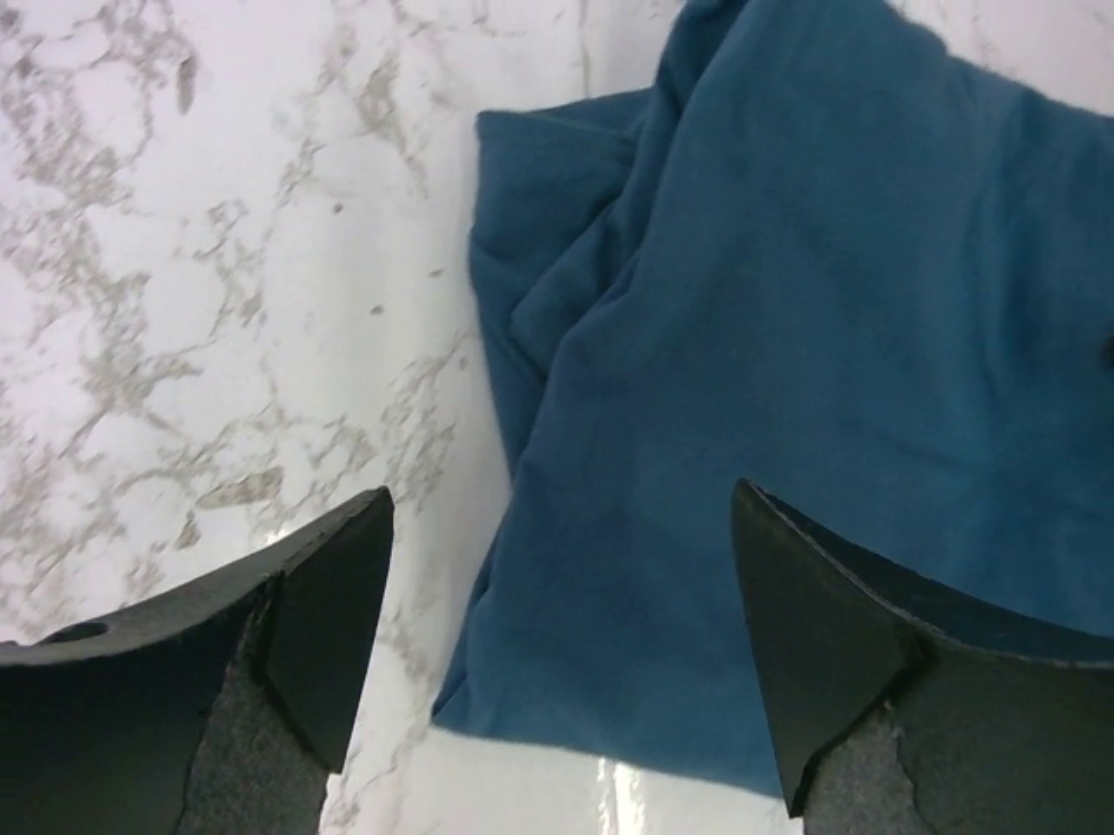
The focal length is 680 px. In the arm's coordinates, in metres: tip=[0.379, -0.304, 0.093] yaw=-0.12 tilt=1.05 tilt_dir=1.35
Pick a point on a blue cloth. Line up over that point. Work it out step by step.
Blue cloth: at (806, 268)
Where the gripper would land: (529, 512)
Offset right in the image ~ 0.083 m
Offset up in the image ~ 0.073 m
Image right, in the arm's axes = (cos(yaw), sin(yaw)) = (cos(-0.12), sin(-0.12)) = (0.993, -0.120)
Image up, in the arm's axes = (-sin(yaw), cos(yaw)) = (0.120, 0.993)
Move = offset right * image right + offset up * image up = 0.083 * (0.993, -0.120) + 0.073 * (0.120, 0.993) = (0.091, 0.063) m
Target = tip + move = (0.379, -0.304) + (0.091, 0.063) = (0.470, -0.241) m
Distance to move = sqrt(0.091**2 + 0.063**2) = 0.111 m
Lined up before moving (within 0.02 m)? 0.111 >= 0.02, so no
